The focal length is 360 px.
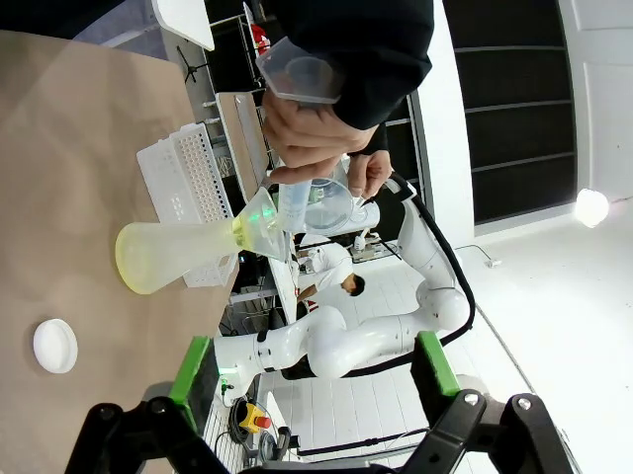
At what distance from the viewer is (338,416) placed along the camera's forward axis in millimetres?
2955

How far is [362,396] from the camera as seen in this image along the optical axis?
310.8 centimetres

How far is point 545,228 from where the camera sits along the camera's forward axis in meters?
4.762

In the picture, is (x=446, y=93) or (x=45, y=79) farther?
(x=446, y=93)

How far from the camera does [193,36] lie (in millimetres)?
974

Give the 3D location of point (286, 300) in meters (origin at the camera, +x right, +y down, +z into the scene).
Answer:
(-0.178, 0.357, 2.202)

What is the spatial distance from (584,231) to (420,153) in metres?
2.867

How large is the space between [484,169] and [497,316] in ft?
7.334

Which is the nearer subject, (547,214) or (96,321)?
(96,321)

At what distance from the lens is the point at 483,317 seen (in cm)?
351.2

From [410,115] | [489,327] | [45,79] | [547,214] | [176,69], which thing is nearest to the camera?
[45,79]

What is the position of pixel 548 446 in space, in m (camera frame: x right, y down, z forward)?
(0.063, 0.055, 0.070)

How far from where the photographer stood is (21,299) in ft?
0.803

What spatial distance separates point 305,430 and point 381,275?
252.5 cm

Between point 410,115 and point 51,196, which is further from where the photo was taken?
point 410,115

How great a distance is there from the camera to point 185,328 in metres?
0.588

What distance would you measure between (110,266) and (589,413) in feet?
10.875

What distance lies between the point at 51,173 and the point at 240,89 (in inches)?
165.31

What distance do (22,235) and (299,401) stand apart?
332.0 cm

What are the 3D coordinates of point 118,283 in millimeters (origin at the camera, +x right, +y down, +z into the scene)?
(-258, 53, 420)

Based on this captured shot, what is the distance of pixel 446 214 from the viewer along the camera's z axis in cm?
483.8

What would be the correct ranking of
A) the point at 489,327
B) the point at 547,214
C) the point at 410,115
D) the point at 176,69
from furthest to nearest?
1. the point at 547,214
2. the point at 410,115
3. the point at 489,327
4. the point at 176,69

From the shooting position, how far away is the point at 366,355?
87.1 cm
